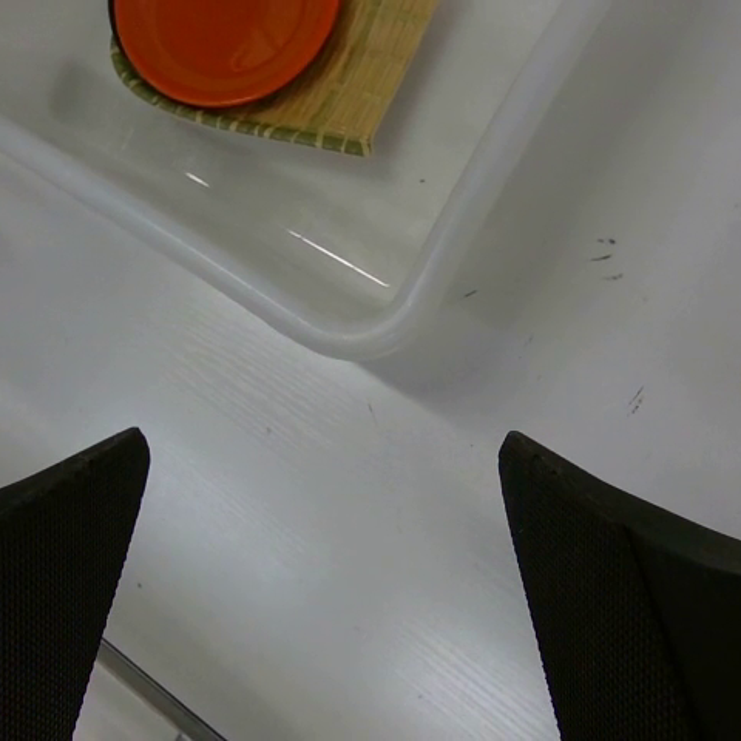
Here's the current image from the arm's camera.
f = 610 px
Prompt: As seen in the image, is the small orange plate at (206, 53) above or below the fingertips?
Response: Above

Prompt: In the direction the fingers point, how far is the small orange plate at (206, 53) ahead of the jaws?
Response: 12.7 inches

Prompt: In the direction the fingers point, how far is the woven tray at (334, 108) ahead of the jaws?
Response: 10.9 inches

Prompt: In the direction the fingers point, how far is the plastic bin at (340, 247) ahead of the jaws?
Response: 9.3 inches

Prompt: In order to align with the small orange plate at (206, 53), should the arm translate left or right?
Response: Left

